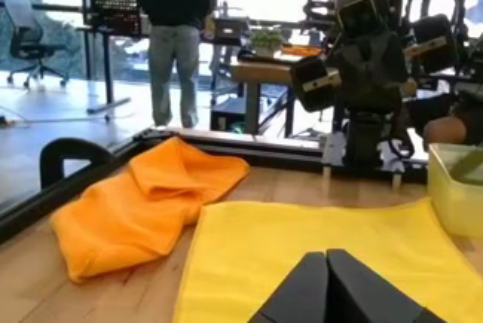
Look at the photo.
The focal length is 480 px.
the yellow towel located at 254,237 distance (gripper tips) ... 418 mm
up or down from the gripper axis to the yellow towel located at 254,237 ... down
